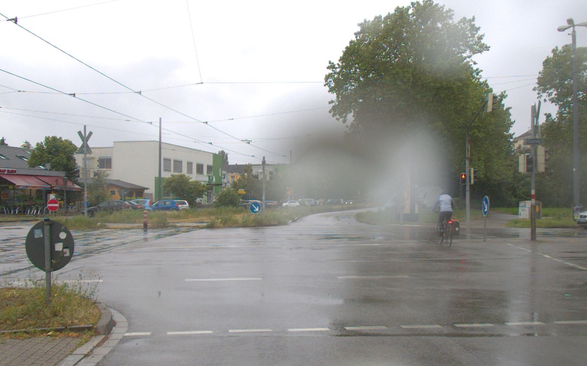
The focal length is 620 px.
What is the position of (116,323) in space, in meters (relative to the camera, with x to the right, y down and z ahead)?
(-2.05, 1.55, 7.13)

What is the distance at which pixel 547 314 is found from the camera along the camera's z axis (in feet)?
27.7

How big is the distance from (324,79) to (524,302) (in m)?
43.9

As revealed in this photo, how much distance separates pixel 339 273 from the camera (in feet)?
41.7

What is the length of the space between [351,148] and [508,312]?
4529 cm

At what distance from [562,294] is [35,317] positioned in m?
7.98

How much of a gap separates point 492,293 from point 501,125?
131ft

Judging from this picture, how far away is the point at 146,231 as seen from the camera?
29717mm

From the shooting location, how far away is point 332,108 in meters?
51.5

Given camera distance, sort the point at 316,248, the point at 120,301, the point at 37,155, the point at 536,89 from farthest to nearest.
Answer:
the point at 37,155, the point at 536,89, the point at 316,248, the point at 120,301

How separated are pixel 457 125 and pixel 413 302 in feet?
148

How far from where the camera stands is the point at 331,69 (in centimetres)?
5157

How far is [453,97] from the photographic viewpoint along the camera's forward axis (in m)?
46.1

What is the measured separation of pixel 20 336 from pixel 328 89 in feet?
153

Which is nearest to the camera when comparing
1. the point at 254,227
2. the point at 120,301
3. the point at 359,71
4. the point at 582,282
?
the point at 120,301

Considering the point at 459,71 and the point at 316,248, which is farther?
the point at 459,71

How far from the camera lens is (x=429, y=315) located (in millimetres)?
8193

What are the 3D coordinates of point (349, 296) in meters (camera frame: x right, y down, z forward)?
(0.87, 1.70, 9.72)

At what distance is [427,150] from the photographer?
52.4 meters

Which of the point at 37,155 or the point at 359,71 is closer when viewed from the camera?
the point at 359,71

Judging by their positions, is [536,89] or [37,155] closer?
[536,89]

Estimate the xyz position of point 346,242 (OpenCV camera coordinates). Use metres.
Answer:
(1.72, 1.84, 20.11)

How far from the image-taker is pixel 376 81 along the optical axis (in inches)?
2025
